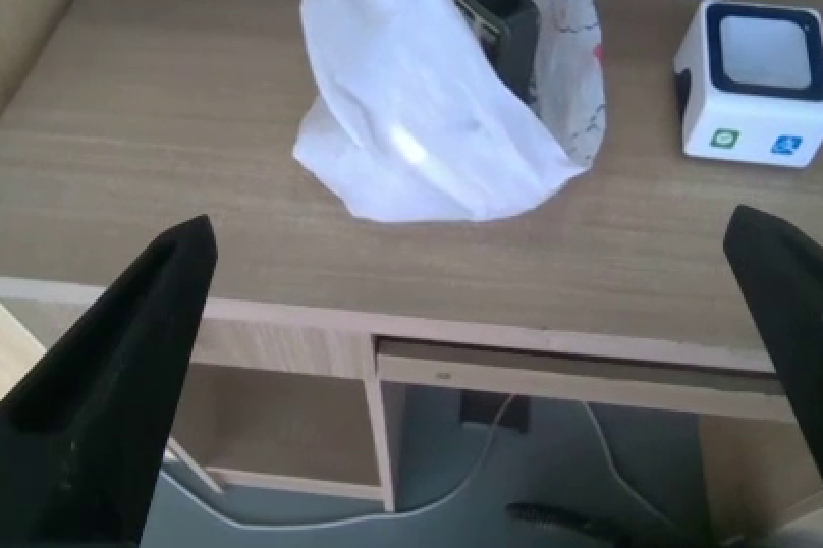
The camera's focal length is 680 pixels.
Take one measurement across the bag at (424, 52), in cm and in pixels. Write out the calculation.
Physical span ≈ 21.2 cm
Opposite edges: (308, 52), (599, 52)
Apparent span = 599 − 308 = 291 px
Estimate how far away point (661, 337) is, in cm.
42.6
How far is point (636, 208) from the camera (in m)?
0.48
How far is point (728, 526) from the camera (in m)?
0.95
